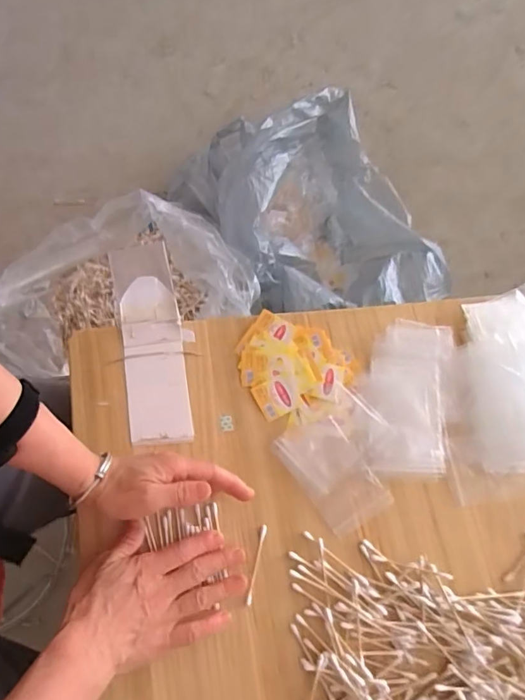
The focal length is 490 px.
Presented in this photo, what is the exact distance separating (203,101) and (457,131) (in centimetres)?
68.1

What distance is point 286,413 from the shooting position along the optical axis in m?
0.510

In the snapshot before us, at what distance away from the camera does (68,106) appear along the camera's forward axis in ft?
4.145

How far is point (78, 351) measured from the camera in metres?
0.487

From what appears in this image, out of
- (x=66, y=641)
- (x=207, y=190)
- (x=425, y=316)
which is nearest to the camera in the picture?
(x=66, y=641)

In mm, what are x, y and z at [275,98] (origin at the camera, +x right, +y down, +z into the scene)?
(14, -741, 1447)

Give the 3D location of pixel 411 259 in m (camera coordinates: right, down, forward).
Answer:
(0.255, -0.176, 0.997)

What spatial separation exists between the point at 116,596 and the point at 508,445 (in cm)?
39.5

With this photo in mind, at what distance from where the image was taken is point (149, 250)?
3.144ft

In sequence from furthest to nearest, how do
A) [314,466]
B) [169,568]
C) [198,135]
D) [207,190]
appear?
[198,135] > [207,190] > [314,466] > [169,568]

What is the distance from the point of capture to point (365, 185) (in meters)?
1.154

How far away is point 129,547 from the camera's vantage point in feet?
1.363

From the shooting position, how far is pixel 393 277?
98.1cm

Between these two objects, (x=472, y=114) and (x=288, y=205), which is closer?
(x=288, y=205)

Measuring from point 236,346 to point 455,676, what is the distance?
0.338 metres

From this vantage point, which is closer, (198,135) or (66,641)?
(66,641)

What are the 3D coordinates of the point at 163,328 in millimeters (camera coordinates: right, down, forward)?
(-111, -26, 505)

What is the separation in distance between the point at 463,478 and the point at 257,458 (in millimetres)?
199

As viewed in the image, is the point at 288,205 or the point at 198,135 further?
the point at 198,135

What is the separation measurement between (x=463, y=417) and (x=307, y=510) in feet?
0.592

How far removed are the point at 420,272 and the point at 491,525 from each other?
564mm

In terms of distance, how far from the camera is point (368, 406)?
52.7 centimetres

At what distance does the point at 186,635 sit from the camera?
0.408 metres
